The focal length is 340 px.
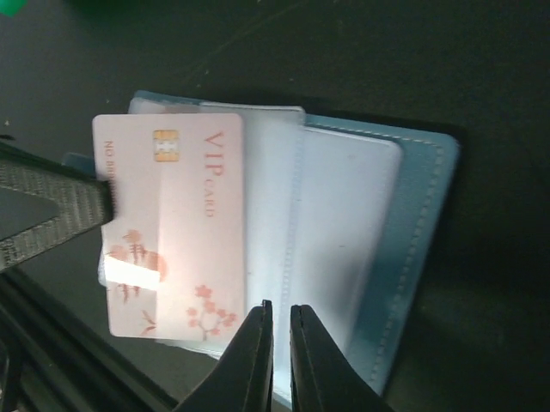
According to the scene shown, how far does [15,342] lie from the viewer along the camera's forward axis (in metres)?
0.256

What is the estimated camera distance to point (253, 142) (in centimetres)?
12.2

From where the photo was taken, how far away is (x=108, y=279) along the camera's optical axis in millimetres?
132

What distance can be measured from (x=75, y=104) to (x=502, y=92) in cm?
24.0

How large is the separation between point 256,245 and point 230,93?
0.226ft

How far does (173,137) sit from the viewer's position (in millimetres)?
119

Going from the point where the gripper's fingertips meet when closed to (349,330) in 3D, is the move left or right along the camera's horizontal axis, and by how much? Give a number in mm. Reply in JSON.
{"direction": "right", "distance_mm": 23}

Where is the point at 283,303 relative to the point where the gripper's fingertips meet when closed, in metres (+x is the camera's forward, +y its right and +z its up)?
(0.027, 0.001, -0.002)

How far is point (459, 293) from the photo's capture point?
9.6 centimetres

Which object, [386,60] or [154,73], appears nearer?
[386,60]

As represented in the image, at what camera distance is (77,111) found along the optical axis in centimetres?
22.2

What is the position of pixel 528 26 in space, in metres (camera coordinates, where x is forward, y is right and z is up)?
(0.090, 0.069, 0.049)

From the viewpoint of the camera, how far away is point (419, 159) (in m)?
0.100

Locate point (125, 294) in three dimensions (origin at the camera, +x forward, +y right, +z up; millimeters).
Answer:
(132, -57, -35)

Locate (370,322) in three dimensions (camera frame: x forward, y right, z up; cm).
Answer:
(10.7, 3.2, -3.7)

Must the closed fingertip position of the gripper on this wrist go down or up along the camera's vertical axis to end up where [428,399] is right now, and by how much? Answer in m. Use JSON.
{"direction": "down", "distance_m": 0.024}

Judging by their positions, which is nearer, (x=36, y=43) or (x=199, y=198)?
(x=199, y=198)

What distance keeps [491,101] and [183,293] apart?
119 millimetres

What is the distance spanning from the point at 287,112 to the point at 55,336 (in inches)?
9.04

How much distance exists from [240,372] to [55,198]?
0.307ft

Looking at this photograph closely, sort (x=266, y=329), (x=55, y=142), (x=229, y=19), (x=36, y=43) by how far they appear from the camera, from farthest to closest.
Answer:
(x=36, y=43), (x=55, y=142), (x=229, y=19), (x=266, y=329)

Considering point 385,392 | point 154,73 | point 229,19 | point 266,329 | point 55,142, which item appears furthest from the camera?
point 55,142

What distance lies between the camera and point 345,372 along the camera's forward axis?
0.198ft

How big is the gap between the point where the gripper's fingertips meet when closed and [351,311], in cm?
2.7

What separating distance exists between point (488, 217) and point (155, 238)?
10.9 centimetres

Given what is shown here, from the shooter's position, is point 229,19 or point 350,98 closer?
point 350,98

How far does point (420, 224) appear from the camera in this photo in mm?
100
